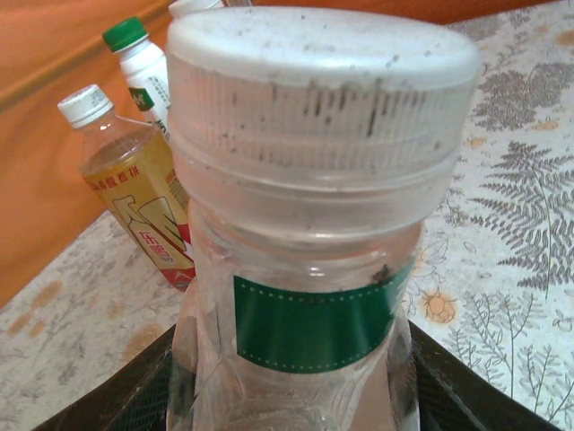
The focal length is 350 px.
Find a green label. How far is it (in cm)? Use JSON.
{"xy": [309, 324], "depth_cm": 7.1}
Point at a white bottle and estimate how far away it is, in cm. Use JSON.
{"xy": [144, 73], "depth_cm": 34.4}
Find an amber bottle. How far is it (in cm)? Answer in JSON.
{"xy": [144, 192], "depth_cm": 24.9}
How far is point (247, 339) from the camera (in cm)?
7.7
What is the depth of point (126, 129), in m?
0.246
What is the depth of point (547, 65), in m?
0.373
